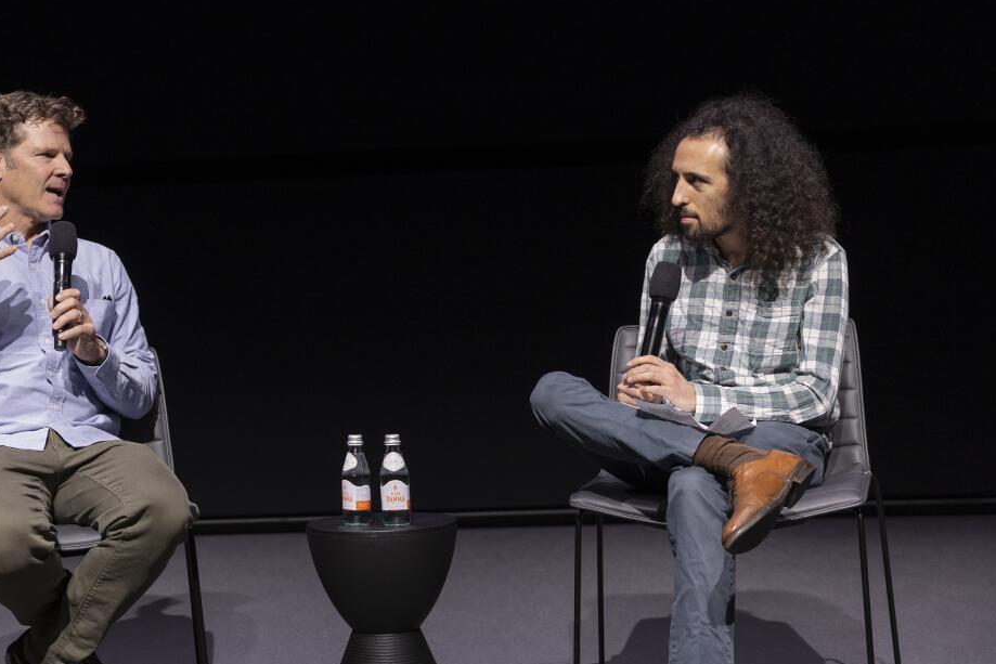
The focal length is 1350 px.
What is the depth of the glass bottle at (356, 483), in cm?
254.7
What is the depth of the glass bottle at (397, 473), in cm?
255.9
